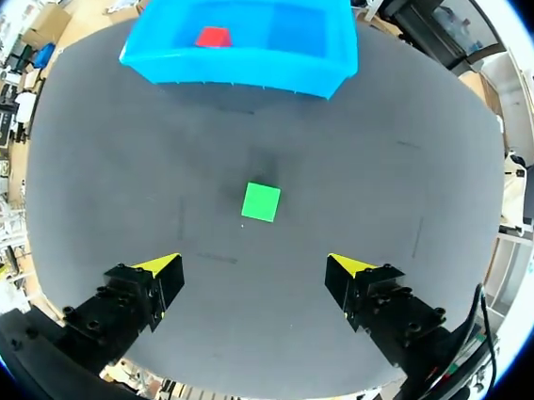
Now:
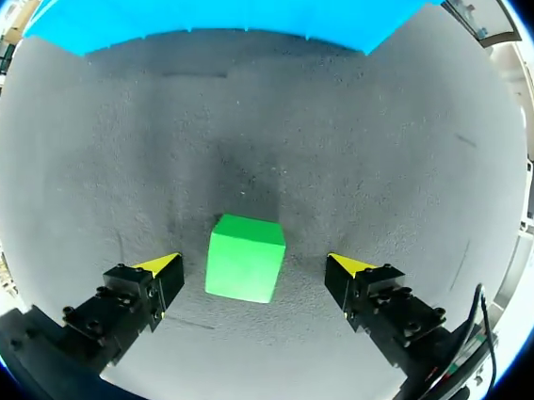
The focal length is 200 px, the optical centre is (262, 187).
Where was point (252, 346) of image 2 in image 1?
[259, 281]
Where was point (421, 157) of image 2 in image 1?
[363, 156]
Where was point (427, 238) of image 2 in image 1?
[374, 208]
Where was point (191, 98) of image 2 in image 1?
[235, 123]
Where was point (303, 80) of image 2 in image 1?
[292, 117]
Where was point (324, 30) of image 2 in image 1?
[304, 88]
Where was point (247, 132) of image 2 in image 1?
[263, 143]
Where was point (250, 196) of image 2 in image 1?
[263, 174]
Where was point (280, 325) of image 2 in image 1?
[278, 260]
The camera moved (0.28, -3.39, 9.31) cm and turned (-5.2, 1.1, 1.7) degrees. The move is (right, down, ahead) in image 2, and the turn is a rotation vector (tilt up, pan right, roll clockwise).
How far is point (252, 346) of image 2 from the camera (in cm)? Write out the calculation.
Match in image 1: (259, 281)
Lens distortion: too large to triangulate
Depth ≈ 11.0 cm
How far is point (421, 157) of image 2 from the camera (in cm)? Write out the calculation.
Match in image 1: (363, 156)
Lens distortion: too large to triangulate
Depth ≈ 9.3 cm
